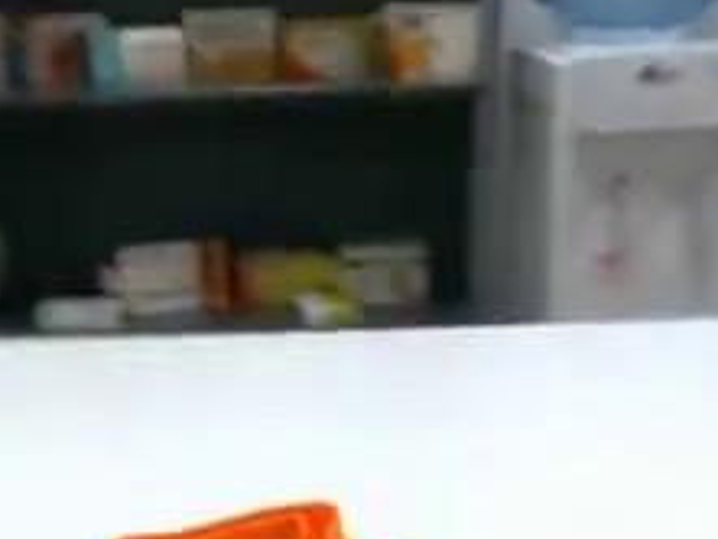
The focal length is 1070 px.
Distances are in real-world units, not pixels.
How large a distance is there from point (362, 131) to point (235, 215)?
0.876ft

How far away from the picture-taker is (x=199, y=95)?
1.613 metres

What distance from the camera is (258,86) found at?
1.612 metres

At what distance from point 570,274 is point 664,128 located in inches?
9.55

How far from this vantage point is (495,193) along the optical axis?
1.817m

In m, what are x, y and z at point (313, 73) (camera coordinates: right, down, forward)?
(-0.078, -0.317, 1.774)

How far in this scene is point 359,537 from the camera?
0.445 metres

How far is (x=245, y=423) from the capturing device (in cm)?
55.7

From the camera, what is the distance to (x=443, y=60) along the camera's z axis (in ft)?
5.332

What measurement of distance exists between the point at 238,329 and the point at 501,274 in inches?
17.87

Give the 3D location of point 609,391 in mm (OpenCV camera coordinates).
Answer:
(135, 67, 587)

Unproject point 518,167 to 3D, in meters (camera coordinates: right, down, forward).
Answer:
(0.246, -0.157, 1.716)

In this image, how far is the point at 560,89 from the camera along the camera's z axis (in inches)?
59.50

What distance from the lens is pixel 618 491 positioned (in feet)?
1.573

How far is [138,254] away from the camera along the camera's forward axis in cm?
180.6

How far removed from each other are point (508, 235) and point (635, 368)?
3.799 ft
